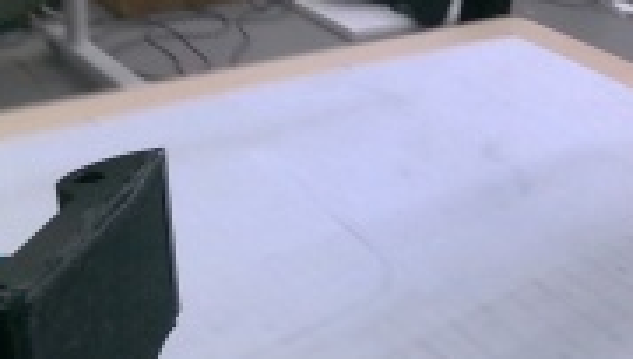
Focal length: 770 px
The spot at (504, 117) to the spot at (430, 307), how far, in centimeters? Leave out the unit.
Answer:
22.7
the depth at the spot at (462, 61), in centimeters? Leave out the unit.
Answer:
62.9
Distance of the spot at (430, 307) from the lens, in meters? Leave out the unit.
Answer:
0.358
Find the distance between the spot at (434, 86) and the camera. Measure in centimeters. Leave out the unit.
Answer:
58.1
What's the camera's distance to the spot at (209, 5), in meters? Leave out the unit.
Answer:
2.627
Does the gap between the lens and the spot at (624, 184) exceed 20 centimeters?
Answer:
Yep
